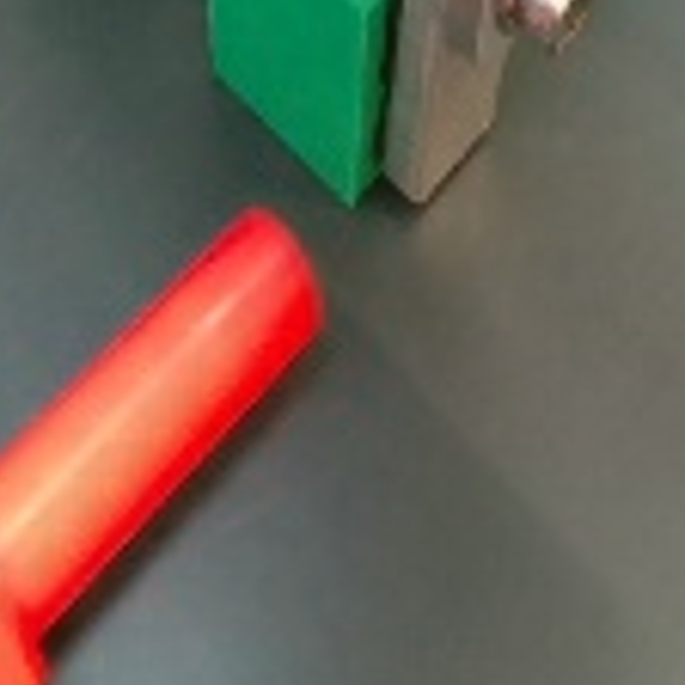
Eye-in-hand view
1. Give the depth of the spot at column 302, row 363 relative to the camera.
The spot at column 302, row 363 sits about 130 mm away.
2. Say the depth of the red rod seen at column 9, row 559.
Around 99 mm.
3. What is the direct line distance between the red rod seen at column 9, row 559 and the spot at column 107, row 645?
Looks like 18 mm.
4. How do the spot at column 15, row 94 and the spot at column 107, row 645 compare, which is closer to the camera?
The spot at column 107, row 645 is the nearer one.
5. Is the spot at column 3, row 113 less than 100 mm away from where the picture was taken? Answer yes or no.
no
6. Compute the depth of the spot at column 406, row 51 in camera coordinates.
Depth: 127 mm.
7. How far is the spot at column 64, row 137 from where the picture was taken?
About 143 mm from the camera.
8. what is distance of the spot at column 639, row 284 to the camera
It's about 140 mm away.
